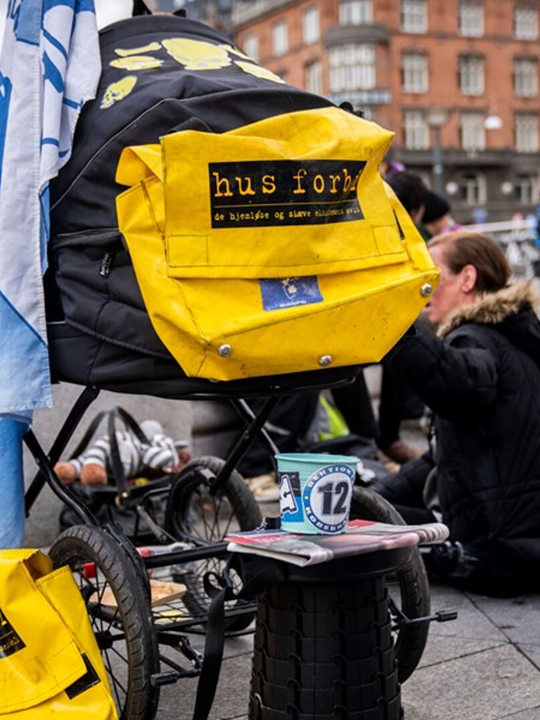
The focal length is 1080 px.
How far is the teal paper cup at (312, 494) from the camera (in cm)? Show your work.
Endpoints: (275, 462), (359, 462)
Real span: about 17.2 cm
Apparent span = 359 - 275 = 84 px
Distance = focal length * real span / apparent span = 1080 * 17.2 / 84 = 221.1 cm
